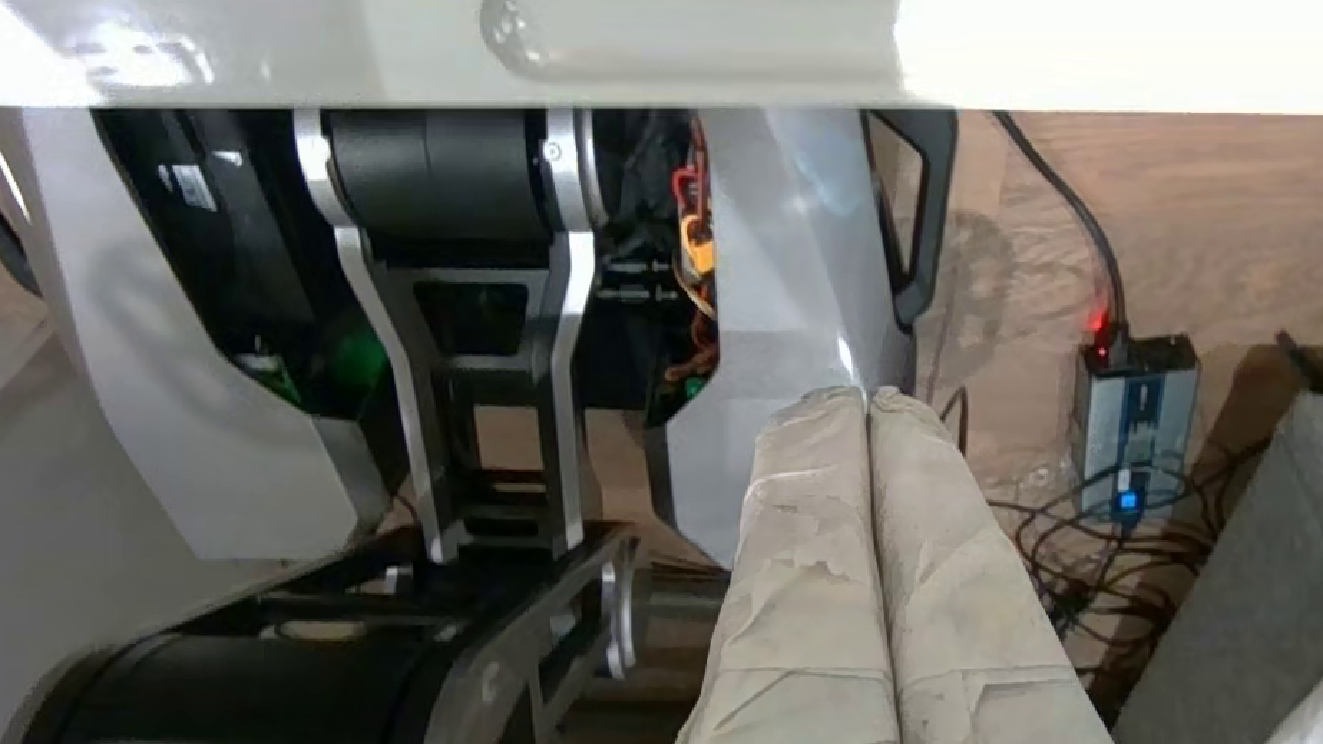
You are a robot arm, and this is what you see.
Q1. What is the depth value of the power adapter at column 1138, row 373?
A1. about 0.814 metres

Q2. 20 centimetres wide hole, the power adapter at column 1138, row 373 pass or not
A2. yes

